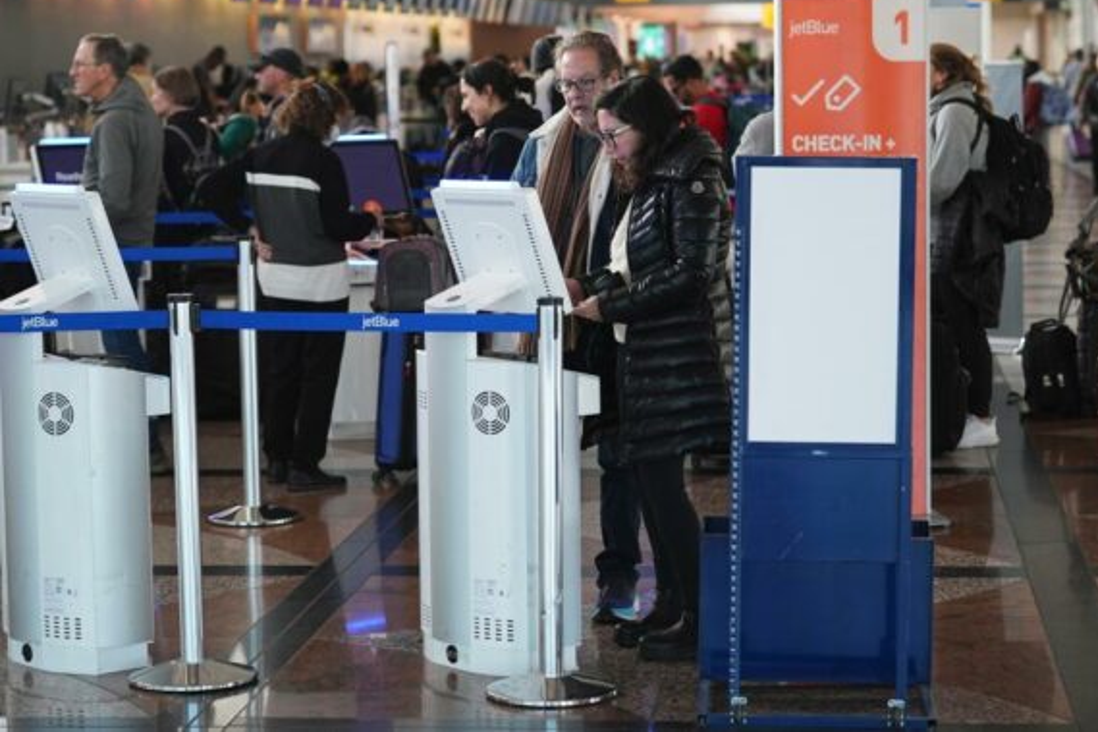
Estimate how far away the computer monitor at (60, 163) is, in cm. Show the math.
Endpoints: (31, 157), (85, 157)
Real size ≈ 23.1 cm
Size in the image = 85 - 31 = 54 px
Focal length ≈ 2120 px
Distance from the camera = focal length · real size / size in the image = 2120 · 23.1 / 54 = 906.9 cm
